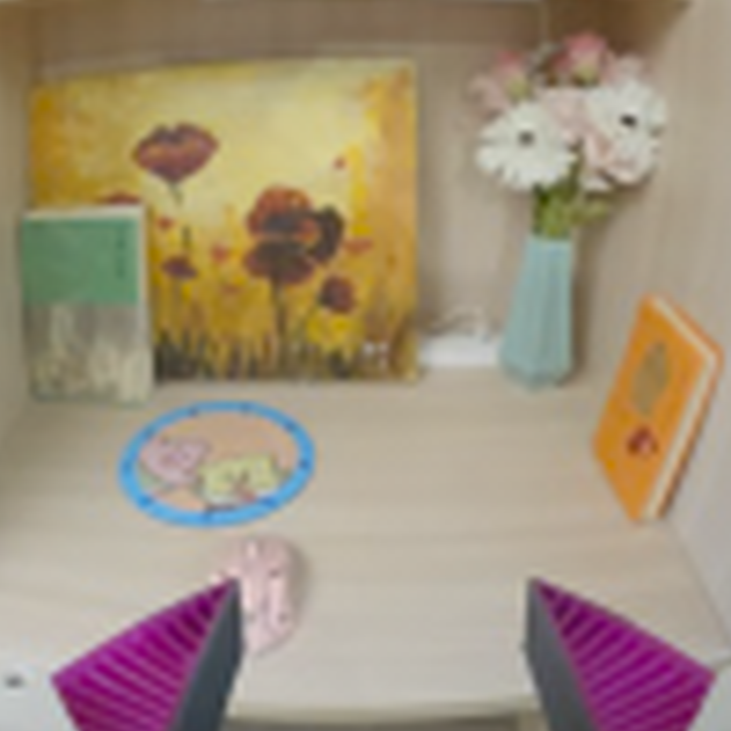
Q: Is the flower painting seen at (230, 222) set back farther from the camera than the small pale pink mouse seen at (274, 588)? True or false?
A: True.
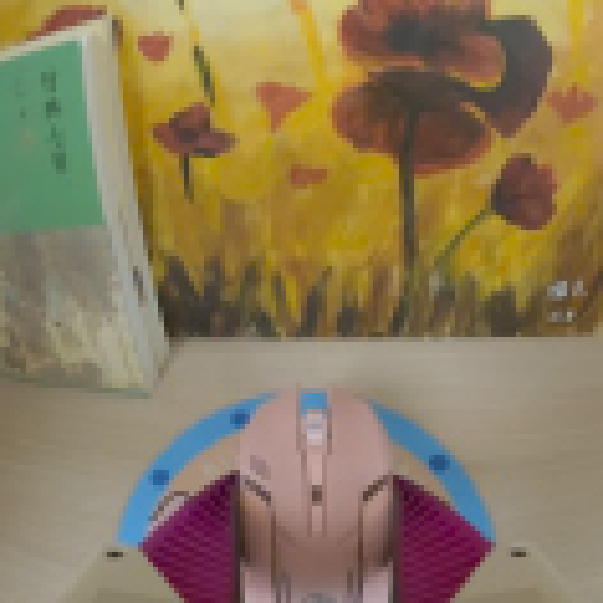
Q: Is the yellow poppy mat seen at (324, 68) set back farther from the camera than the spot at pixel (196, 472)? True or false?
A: False.
